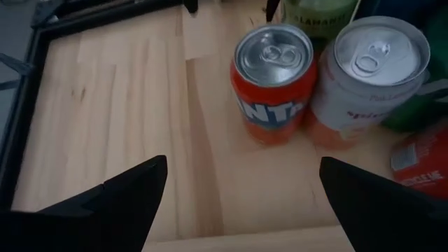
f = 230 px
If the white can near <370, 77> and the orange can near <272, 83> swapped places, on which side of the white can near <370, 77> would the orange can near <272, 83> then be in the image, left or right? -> Right
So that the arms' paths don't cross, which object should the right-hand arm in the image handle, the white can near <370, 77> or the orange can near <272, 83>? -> The white can
